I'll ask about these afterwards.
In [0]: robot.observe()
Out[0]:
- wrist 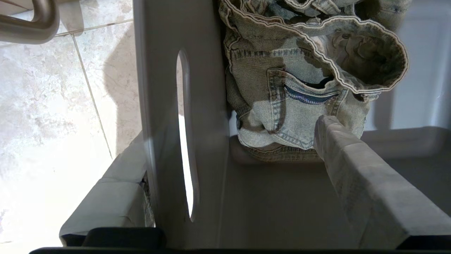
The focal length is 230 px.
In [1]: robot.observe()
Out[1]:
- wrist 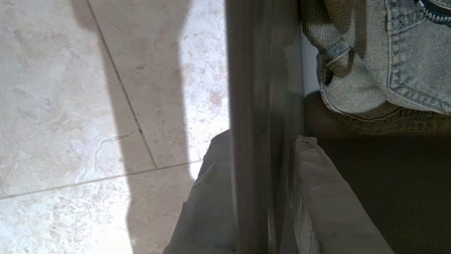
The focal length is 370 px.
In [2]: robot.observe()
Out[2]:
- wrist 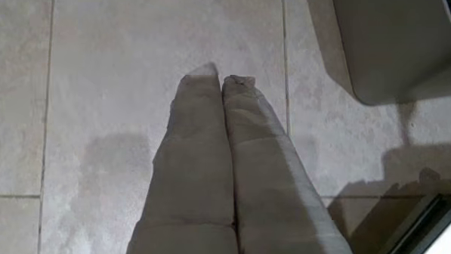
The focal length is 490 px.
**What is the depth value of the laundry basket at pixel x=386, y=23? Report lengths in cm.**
Roughly 54.2 cm.

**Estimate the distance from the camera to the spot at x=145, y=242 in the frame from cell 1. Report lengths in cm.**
Roughly 61.2 cm.

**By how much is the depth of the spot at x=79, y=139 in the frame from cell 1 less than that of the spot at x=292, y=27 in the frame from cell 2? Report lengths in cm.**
16.0 cm.

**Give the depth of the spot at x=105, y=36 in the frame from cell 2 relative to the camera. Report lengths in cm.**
Roughly 69.9 cm.

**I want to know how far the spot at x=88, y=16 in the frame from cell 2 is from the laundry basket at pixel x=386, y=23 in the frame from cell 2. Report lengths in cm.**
Roughly 41.2 cm.

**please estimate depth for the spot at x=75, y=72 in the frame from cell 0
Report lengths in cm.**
Roughly 39.2 cm.

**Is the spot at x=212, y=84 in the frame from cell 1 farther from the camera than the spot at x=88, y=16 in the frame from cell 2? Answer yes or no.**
No.

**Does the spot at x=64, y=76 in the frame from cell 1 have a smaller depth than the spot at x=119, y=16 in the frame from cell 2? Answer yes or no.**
Yes.

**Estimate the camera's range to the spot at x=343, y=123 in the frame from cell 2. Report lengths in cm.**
Roughly 69.8 cm.

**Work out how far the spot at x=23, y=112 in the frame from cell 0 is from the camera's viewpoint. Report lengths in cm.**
Roughly 40.9 cm.

